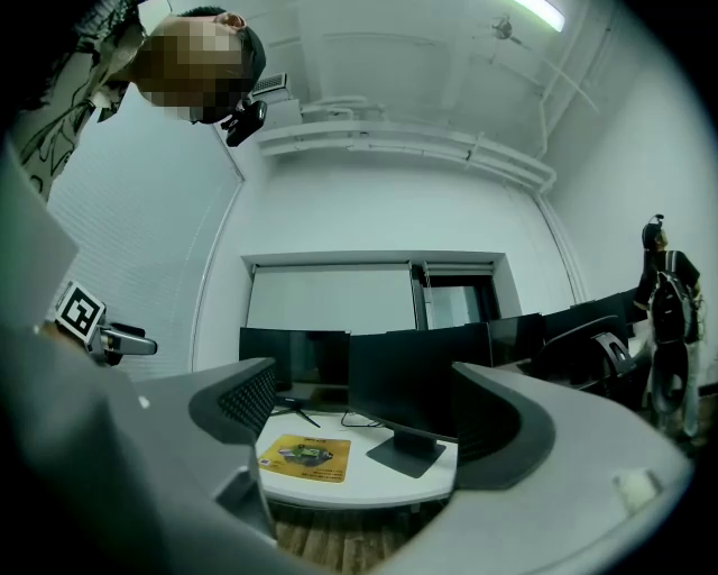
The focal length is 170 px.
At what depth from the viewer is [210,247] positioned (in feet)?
2.851

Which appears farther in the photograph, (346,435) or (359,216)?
(359,216)

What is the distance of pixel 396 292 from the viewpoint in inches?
47.93

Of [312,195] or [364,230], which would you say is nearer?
[364,230]

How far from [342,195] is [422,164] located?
101.4 cm

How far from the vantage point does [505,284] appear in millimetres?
1178

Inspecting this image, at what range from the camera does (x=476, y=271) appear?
1320 mm

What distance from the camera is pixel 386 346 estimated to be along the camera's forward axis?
558mm

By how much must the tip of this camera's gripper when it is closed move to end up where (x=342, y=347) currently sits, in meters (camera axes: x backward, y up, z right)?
(-0.668, -0.250, -0.072)

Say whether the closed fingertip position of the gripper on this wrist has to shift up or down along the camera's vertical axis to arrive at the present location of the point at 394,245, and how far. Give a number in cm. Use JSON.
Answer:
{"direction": "up", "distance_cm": 32.8}

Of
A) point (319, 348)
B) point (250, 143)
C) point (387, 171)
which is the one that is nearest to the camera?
point (319, 348)

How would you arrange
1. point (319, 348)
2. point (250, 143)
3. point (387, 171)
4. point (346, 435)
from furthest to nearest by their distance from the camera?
point (387, 171) → point (250, 143) → point (319, 348) → point (346, 435)

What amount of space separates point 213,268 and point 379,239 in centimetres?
113.8

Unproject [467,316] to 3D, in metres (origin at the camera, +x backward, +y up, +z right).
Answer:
(-1.434, -0.305, 1.022)

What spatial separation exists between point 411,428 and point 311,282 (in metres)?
1.076

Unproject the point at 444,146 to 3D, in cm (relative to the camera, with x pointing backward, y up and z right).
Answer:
(-123.7, 129.5, 80.5)

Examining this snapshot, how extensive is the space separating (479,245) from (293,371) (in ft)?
5.128

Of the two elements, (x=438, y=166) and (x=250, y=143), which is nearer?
(x=250, y=143)

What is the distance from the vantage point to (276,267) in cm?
127.7

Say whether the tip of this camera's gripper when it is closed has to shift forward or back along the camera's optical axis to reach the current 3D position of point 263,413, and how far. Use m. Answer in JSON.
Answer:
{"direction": "back", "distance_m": 0.038}

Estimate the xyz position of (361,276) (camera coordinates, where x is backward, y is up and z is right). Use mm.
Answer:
(-1255, 53, 18)

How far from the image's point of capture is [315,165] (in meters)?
1.544

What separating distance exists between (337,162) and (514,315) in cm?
218.5

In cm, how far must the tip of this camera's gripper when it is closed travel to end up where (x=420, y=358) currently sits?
42.8

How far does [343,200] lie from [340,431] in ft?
5.047

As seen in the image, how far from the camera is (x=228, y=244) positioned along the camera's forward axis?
101.0 cm

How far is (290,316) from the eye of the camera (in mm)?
1151
